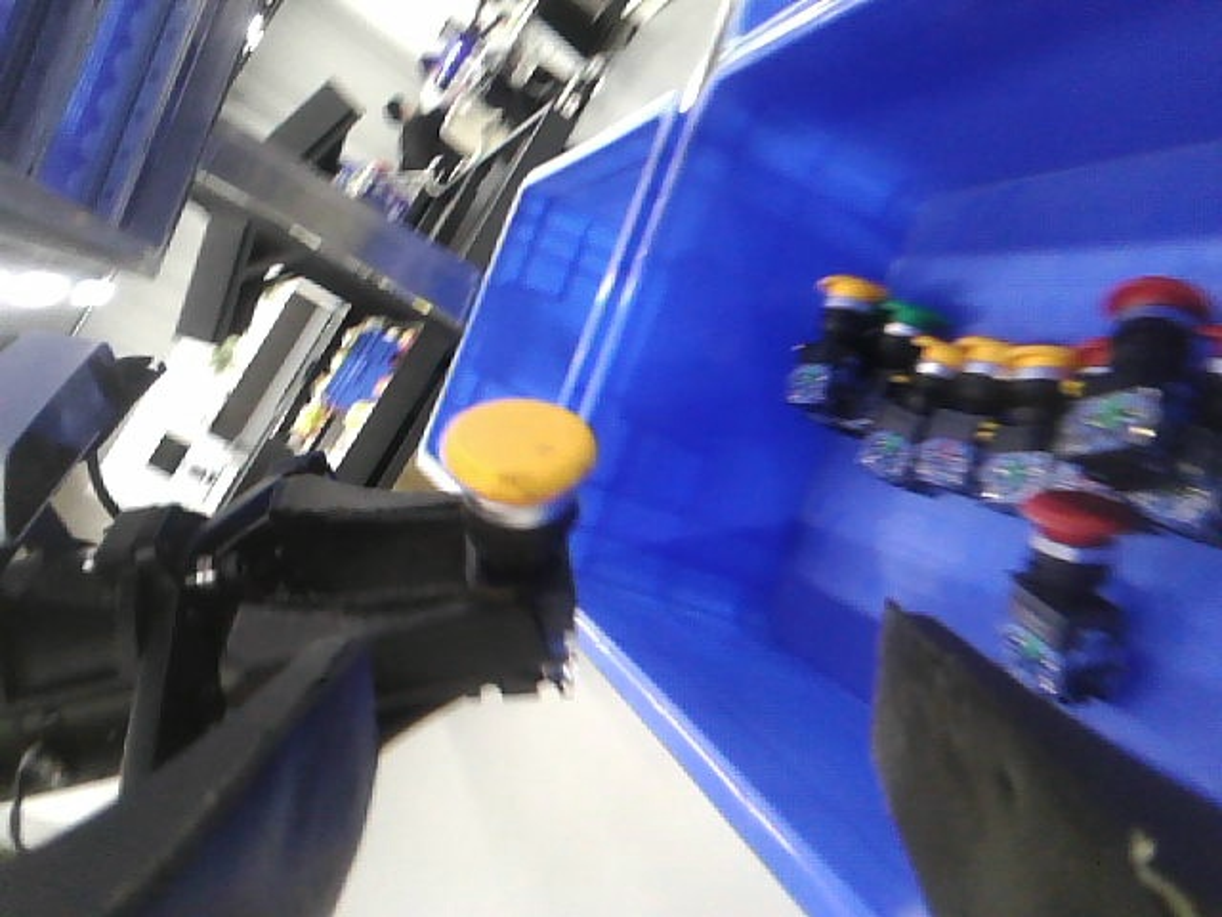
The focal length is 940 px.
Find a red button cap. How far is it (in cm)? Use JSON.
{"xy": [1075, 516], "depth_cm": 34.2}
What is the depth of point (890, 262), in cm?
59.1
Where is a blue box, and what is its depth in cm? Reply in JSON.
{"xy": [999, 157], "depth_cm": 50.1}
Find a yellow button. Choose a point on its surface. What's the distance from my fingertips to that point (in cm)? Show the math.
Where the fingertips would meet: pixel (629, 694), depth ≈ 11.7 cm
Yellow button: pixel (516, 449), depth ≈ 22.6 cm
Ahead = object depth − fingertip depth = 22.6 − 11.7 = 10.9 cm
Right of the fingertips ≈ -2.4 cm
Down from the fingertips ≈ -2.9 cm
Distance = √(ahead² + right² + down²) = √(10.9² + (-2.4)² + (-2.9)²) = 11.5 cm
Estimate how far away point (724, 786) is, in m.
0.294
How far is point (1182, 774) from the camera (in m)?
0.331
